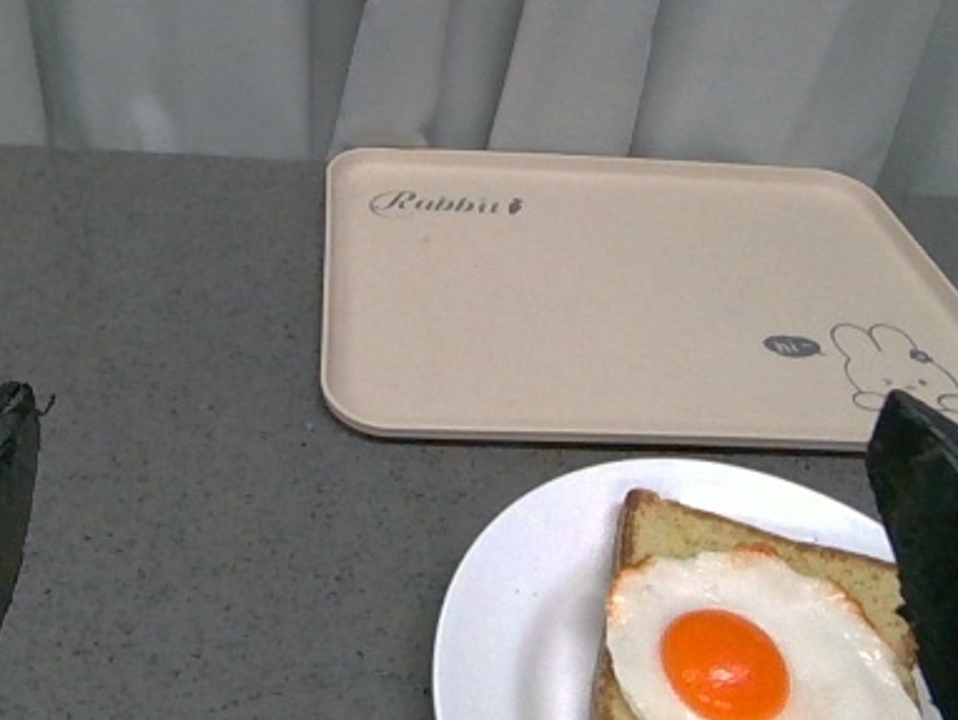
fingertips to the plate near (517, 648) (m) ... 0.30
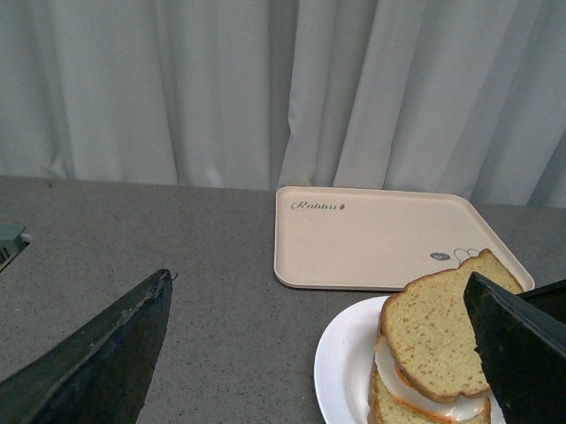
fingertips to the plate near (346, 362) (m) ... 0.30
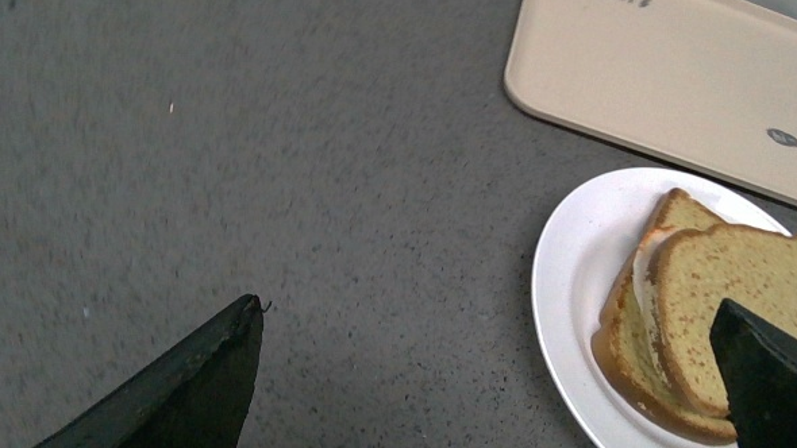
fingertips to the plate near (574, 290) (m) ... 0.24
